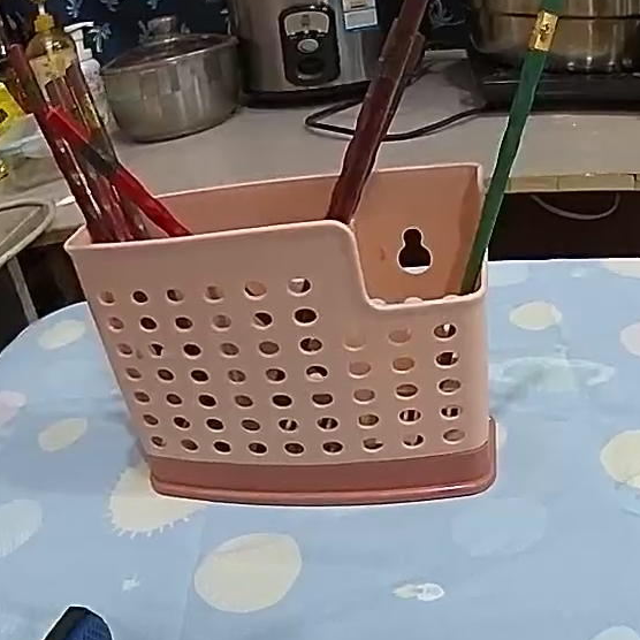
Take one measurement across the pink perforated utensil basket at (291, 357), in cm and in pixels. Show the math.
Real size ≈ 16.0 cm
Opposite edges: (270, 181), (291, 503)
Size in the image = √((291 − 270)² + (503 − 181)²) = 323 px
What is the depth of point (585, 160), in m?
0.64
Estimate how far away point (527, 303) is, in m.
0.49
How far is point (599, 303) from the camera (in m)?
0.48
